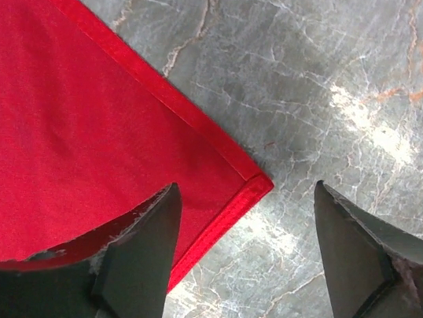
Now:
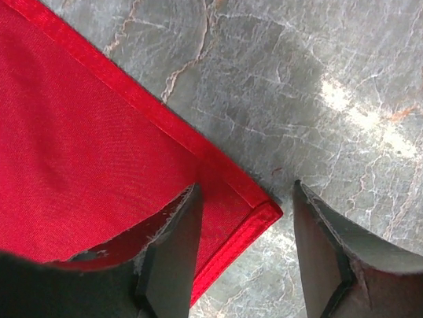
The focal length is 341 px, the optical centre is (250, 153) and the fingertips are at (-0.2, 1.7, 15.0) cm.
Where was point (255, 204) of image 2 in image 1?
[248, 176]
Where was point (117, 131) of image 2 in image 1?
[121, 102]
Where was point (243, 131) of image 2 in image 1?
[238, 105]
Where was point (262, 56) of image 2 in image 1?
[258, 35]
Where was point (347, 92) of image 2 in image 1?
[336, 72]
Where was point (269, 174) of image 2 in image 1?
[262, 148]
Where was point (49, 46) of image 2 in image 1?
[60, 19]
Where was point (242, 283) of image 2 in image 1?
[233, 254]
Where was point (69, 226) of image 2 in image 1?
[73, 193]
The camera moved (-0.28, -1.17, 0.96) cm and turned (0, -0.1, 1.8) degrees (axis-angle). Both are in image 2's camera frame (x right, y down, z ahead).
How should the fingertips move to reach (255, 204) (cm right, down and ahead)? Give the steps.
Same point in image 1: (248, 176)
Lens distortion: small
Without the rotation = (248, 176) rotated by (0, 0.1, -1.8) degrees = (249, 176)
Parallax in y = 176 − 204 = -28 px
Pixels from centre = 176 − 153 = 23 px
Depth = (focal length × move down − pixels from centre × move ahead) / parallax = (341 × (-1.17) − 23 × 0.96) / (-28) = (-398.97 − 22.08) / (-28) = -421.05 / (-28) = 15.0 cm
Right of the camera = (x − centre x) × depth / focal length = (255 − 250) × 15.0 / 341 = 0.2 cm
Down from the camera = (y − centre y) × depth / focal length = (204 − 153) × 15.0 / 341 = 2.2 cm
From the fingertips = (right, down, depth) − fingertips = (0.2, 2.2, 15.0) − (-0.2, 1.7, 15.0) = (0.4, 0.5, 0.0) cm
Between the fingers? yes
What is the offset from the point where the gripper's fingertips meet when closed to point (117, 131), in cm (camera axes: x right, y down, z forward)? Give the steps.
Same point in image 1: (121, 102)
Lens distortion: small
Without the rotation = (121, 102) rotated by (0, 0.1, -1.8) degrees = (120, 106)
Parallax in y = 106 − 131 = -25 px
Pixels from centre = 106 − 153 = -47 px
Depth = (focal length × move down − pixels from centre × move ahead) / parallax = (341 × (-1.17) − (-47) × 0.96) / (-25) = (-398.97 − (-45.12)) / (-25) = -353.85 / (-25) = 14.2 cm
Right of the camera = (x − centre x) × depth / focal length = (117 − 250) × 14.2 / 341 = -5.5 cm
Down from the camera = (y − centre y) × depth / focal length = (131 − 153) × 14.2 / 341 = -0.9 cm
From the fingertips = (right, down, depth) − fingertips = (-5.5, -0.9, 14.2) − (-0.2, 1.7, 15.0) = (-5.3, -2.6, -0.8) cm
Between the fingers? no
